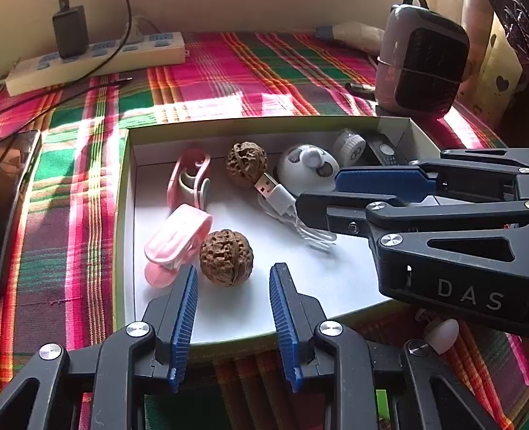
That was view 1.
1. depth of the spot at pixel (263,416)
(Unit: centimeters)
11.5 cm
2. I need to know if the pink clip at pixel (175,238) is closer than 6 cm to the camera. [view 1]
no
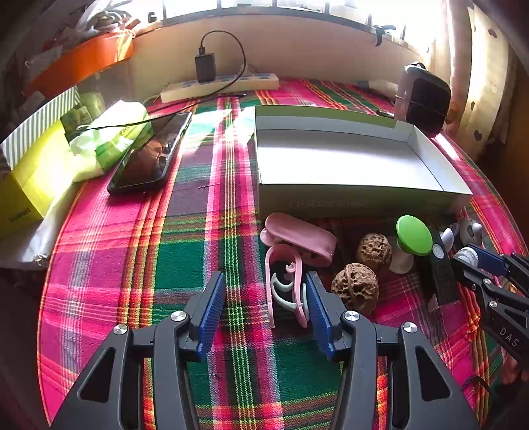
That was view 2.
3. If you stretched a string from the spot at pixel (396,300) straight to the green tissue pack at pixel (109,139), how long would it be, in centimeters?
33.5 cm
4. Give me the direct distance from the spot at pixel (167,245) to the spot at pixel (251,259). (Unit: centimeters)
6.4 cm
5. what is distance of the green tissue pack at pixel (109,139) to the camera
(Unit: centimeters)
18.4 cm
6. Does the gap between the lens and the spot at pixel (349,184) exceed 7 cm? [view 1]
yes
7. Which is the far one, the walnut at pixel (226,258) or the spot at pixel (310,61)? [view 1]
the spot at pixel (310,61)
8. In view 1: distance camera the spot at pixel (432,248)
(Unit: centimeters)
7.2 cm
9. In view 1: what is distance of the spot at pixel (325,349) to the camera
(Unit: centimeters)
7.6 cm
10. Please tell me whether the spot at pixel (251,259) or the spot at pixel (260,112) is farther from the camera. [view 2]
the spot at pixel (260,112)
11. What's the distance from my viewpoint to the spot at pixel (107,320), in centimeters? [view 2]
10.1 cm
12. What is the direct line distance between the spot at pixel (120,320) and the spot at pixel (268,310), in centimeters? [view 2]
10.3 cm
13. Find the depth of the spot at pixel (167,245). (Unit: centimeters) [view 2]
14.0 cm
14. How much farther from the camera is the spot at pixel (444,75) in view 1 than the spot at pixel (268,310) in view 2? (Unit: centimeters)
15.7 cm
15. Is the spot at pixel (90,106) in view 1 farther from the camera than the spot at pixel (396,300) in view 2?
yes
